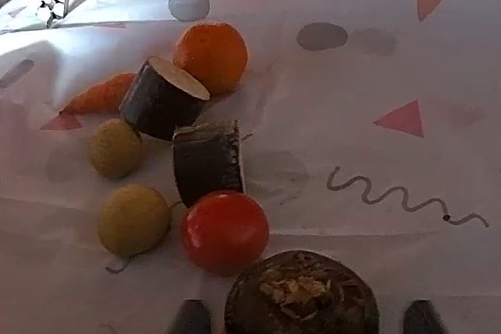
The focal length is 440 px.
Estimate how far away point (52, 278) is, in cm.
15.0
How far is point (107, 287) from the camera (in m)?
0.148
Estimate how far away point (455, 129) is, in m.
0.197
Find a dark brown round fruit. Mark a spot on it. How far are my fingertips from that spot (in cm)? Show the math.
Where the fingertips would meet: pixel (308, 310), depth ≈ 12.9 cm
Dark brown round fruit: pixel (303, 324), depth ≈ 11.4 cm
Ahead = object depth − fingertip depth = 11.4 − 12.9 = -1.5 cm
Right of the fingertips ≈ -0.2 cm
Down from the fingertips ≈ 0.0 cm
Total distance = √(ahead² + right² + down²) = √((-1.5)² + (-0.2)² + 0.0²) = 1.5 cm
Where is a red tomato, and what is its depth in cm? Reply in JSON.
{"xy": [224, 231], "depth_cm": 14.2}
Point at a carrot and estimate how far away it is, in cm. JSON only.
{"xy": [99, 94], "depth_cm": 21.3}
